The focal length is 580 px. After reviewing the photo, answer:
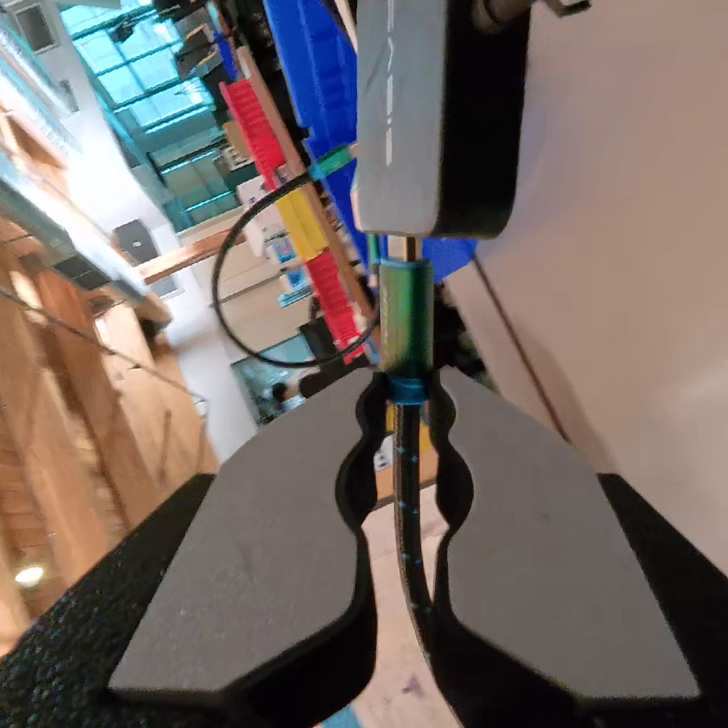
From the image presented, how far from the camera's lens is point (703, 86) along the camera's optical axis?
0.715ft

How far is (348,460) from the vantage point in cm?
9.7

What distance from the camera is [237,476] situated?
0.093m

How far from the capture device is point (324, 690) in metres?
0.067

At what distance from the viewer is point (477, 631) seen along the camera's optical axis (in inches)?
2.56

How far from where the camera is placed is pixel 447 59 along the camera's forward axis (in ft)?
0.281

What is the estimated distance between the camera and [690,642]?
6.2 centimetres

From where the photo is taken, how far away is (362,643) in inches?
2.77

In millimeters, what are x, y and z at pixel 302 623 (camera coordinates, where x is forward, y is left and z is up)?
(67, 7, -32)

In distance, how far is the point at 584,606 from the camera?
0.067m
